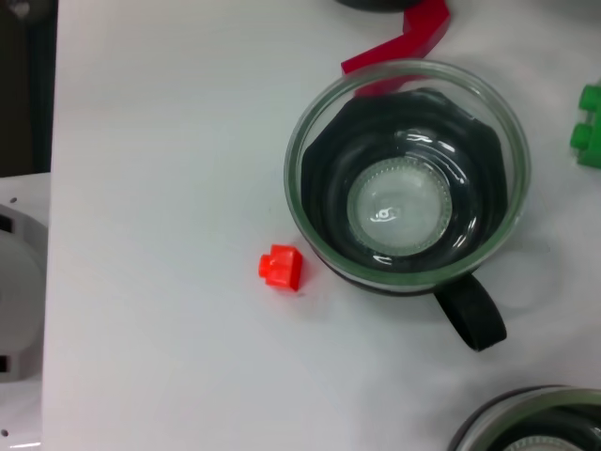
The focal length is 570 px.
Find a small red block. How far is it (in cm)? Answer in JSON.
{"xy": [280, 267], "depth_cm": 21.7}
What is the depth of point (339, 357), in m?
0.219
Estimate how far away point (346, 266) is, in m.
0.188
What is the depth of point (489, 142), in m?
0.200
